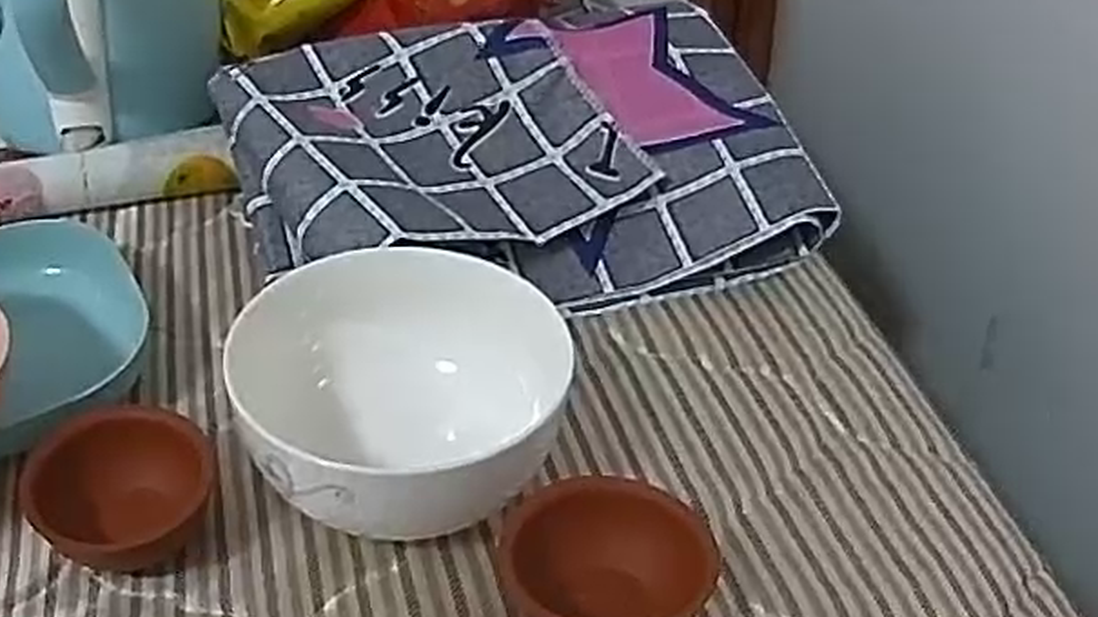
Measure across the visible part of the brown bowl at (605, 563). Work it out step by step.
Real span ≈ 7.3 cm
Edges: (498, 566), (719, 566)
Apparent span = 719 - 498 = 221 px
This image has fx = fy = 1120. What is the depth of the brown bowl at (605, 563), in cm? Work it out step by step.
Depth = focal length × real span / apparent span = 1120 × 7.3 / 221 = 37.0 cm
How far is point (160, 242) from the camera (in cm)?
55.1
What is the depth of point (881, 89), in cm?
65.1
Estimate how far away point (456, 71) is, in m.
0.55
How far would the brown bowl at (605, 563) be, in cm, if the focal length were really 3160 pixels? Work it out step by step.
Depth = focal length × real span / apparent span = 3160 × 7.3 / 221 = 104.4 cm
